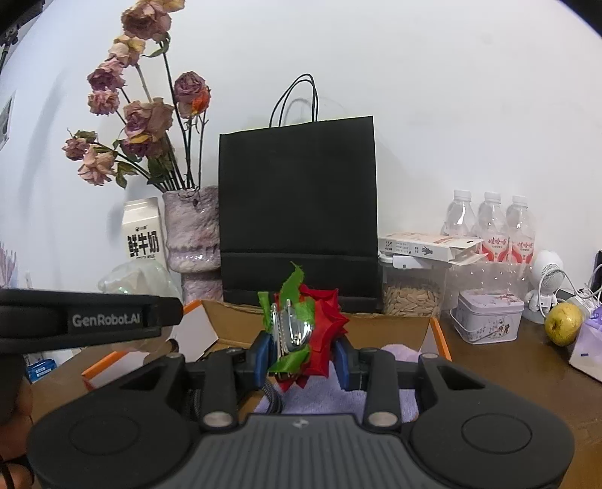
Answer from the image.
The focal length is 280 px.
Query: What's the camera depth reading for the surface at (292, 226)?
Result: ~0.41 m
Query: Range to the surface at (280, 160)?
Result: ~0.39 m
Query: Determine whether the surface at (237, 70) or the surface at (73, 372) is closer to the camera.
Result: the surface at (73, 372)
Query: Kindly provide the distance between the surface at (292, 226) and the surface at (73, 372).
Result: ~0.42 m
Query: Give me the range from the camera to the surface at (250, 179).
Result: ~0.41 m
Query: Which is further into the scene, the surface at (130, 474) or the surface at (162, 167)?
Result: the surface at (162, 167)
